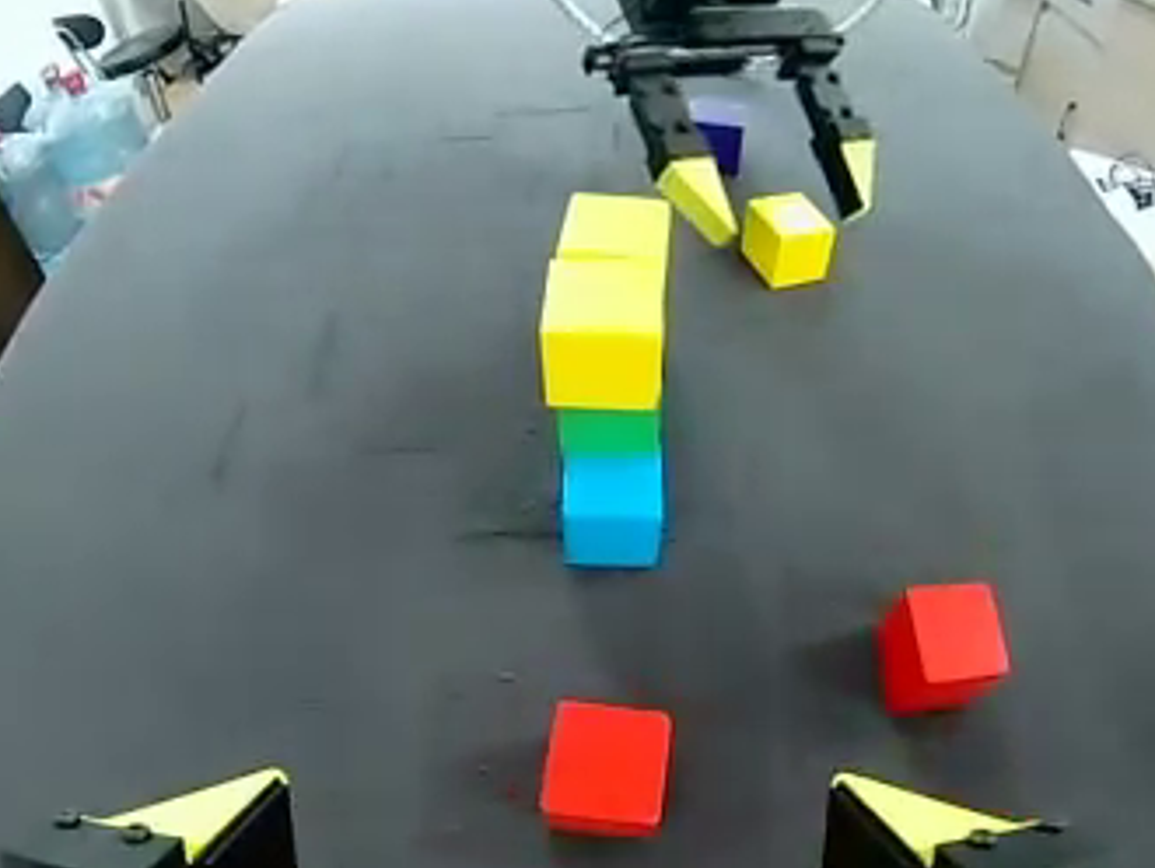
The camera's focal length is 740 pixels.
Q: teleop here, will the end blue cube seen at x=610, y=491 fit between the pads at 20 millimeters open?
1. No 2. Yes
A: 1
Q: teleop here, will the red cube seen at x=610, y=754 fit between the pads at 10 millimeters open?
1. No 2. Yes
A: 1
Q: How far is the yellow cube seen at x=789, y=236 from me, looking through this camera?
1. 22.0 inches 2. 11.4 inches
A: 2
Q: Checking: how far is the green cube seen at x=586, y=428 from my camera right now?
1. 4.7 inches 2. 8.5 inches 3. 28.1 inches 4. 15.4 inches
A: 2
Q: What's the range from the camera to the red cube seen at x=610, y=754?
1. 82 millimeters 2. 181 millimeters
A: 2
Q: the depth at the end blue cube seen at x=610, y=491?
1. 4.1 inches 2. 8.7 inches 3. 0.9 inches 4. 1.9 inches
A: 2
